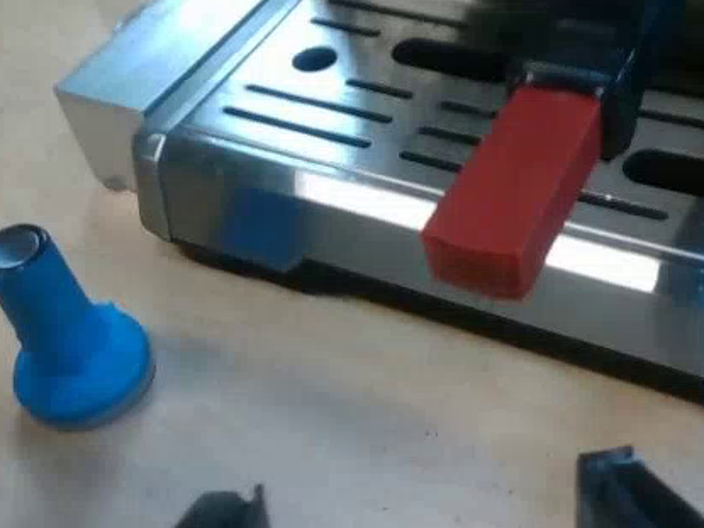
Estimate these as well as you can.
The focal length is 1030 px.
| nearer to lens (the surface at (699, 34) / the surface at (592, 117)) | surface at (592, 117) |
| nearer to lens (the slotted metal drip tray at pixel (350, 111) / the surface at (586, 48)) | surface at (586, 48) |
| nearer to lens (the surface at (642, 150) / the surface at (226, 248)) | surface at (642, 150) |
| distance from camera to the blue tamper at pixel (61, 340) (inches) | 14.3 |
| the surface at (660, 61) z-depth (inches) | 14.9 |
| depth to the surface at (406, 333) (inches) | 15.1 |
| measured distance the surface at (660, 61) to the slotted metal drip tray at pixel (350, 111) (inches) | 4.5 |
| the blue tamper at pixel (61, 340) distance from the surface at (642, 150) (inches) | 8.2 |
